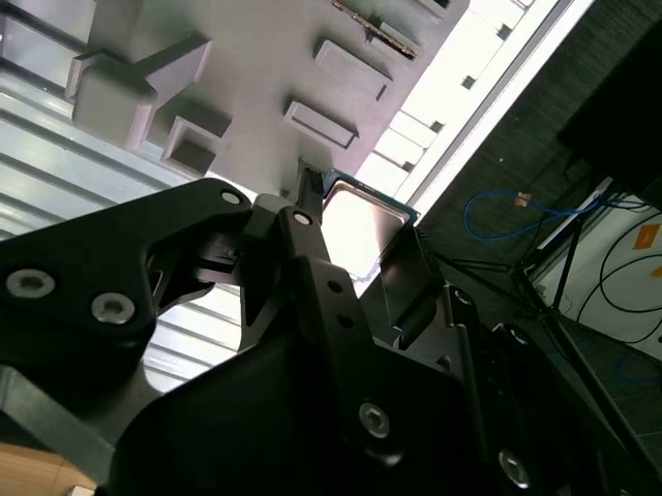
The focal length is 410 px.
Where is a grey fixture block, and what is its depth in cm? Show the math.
Pixel: (334, 59)
Edges: (319, 49), (384, 90)
Span in the image = sqrt((384 - 319)^2 + (90 - 49)^2) = 77 px
Actual span: about 5.4 cm
Depth = focal length * actual span / span in the image = 410 * 5.4 / 77 = 28.8 cm
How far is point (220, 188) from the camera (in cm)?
10.9
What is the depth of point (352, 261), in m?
0.155
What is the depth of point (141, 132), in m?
0.185
